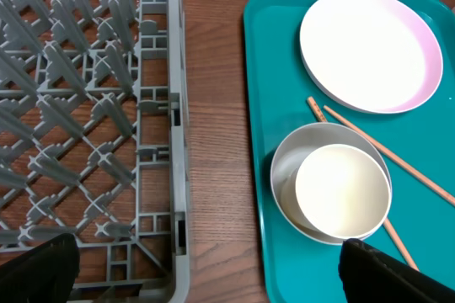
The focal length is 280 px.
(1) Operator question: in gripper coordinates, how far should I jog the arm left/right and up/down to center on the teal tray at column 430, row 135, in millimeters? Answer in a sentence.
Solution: The alignment correction needed for the teal tray at column 430, row 135 in gripper coordinates is 274 millimeters to the right and 57 millimeters down.
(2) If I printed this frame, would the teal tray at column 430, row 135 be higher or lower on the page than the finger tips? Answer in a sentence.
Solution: The teal tray at column 430, row 135 is higher in the frame.
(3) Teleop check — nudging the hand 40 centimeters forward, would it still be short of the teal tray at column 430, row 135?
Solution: nope
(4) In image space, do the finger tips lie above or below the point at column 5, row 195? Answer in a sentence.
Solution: The finger tips appear below the point at column 5, row 195 in the picture.
